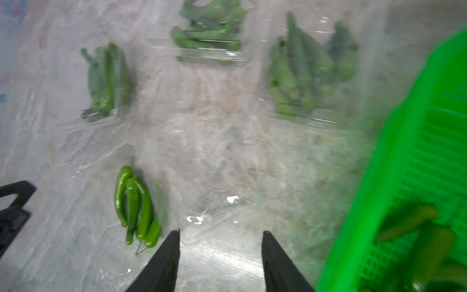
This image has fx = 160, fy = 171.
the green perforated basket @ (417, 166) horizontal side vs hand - Right.
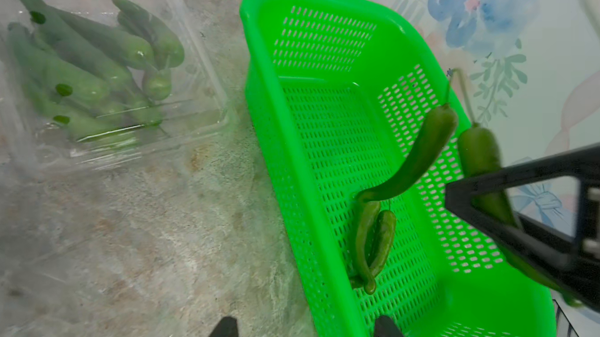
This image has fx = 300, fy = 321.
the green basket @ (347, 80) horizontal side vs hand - Right.
